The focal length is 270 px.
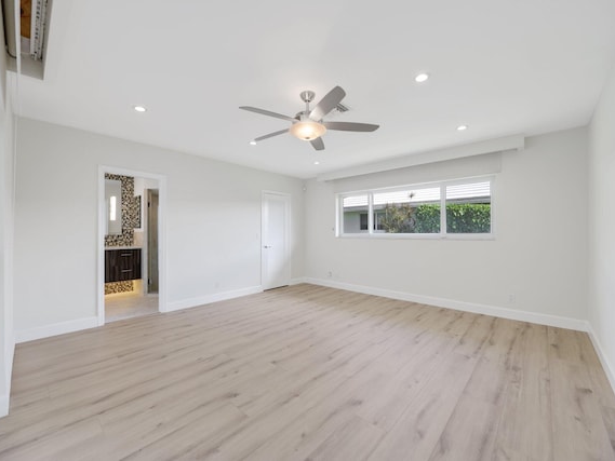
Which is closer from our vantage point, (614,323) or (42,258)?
(614,323)

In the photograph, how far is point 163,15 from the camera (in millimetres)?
1643

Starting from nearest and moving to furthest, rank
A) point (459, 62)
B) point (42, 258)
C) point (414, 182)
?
point (459, 62), point (42, 258), point (414, 182)

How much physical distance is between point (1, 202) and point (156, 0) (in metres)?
1.65

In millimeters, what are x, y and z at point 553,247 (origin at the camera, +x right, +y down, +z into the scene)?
(3178, 226, 3652)

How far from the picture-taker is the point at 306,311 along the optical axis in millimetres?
4247

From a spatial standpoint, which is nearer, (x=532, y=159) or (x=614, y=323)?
(x=614, y=323)

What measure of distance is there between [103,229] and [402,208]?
4.76 m

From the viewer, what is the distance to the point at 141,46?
6.23 feet

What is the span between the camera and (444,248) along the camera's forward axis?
4.49m

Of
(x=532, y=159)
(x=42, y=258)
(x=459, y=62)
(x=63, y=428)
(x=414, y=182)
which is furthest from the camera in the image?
(x=414, y=182)

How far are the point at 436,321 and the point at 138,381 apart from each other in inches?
140

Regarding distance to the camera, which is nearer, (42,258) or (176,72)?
(176,72)

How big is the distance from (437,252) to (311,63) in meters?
3.63

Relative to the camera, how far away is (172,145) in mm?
3993

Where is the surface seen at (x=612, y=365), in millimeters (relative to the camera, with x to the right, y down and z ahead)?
(2511, 1117, 2346)

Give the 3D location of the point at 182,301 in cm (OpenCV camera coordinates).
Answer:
(-199, 113, 428)

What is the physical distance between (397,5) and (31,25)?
2371 mm

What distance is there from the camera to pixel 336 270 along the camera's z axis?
5968 millimetres

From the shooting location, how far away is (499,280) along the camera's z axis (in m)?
4.01

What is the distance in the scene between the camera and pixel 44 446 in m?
1.58

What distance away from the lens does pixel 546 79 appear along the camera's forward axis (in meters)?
2.40

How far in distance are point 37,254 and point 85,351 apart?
4.31 ft
